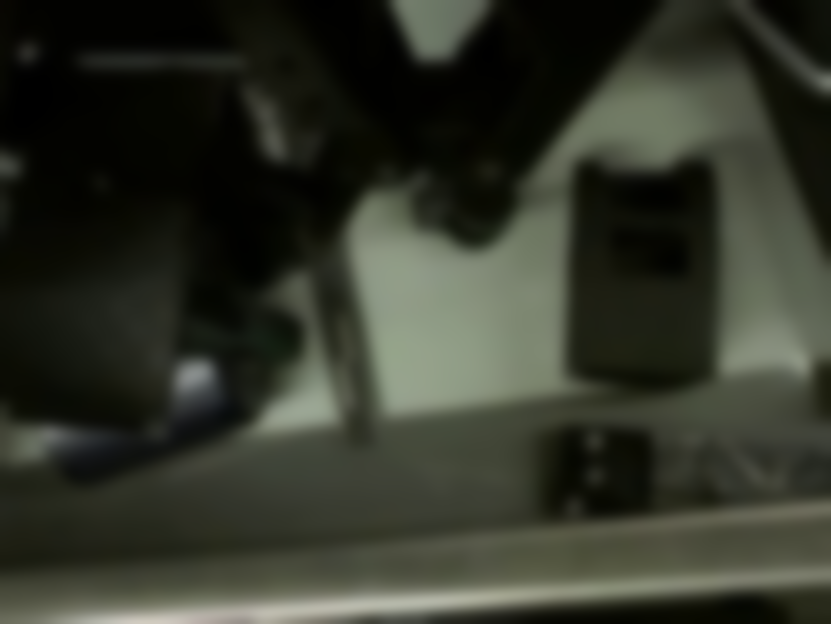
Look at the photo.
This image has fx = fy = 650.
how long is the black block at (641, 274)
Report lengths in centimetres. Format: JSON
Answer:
{"estimate_cm": 7.3}
